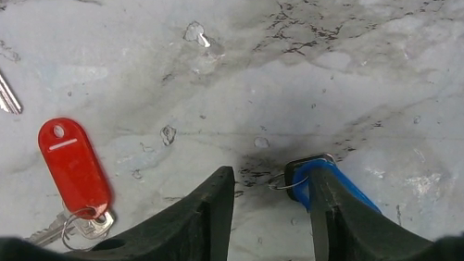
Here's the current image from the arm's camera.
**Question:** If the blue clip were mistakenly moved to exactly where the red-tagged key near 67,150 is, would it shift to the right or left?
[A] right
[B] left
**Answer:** B

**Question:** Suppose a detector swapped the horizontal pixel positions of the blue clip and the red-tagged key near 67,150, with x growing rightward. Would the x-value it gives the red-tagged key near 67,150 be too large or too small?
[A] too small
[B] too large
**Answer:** B

